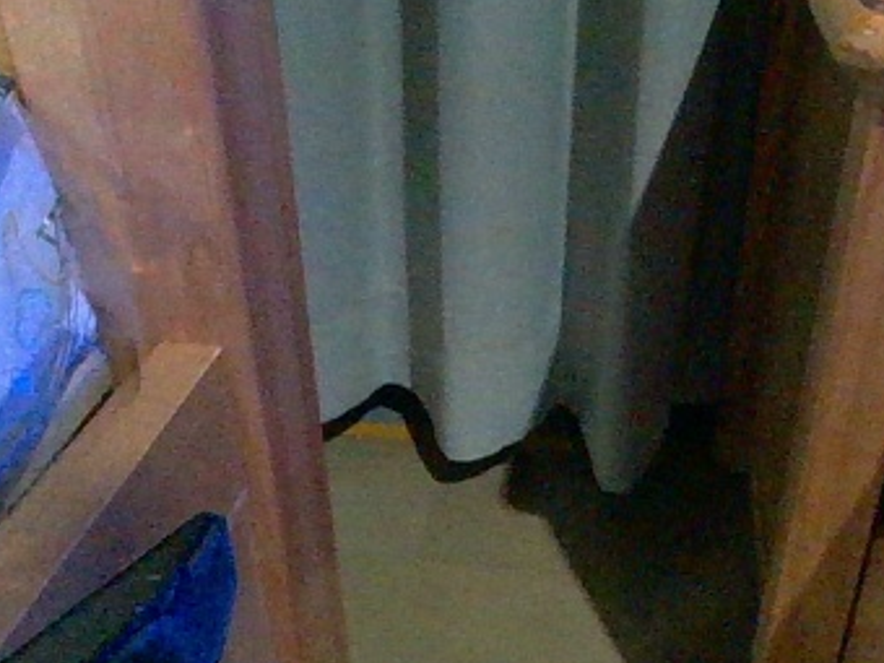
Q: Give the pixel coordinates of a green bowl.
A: green bowl not found
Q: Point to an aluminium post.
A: no aluminium post in this image
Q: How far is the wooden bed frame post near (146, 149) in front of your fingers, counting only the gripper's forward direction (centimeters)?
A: 21.6
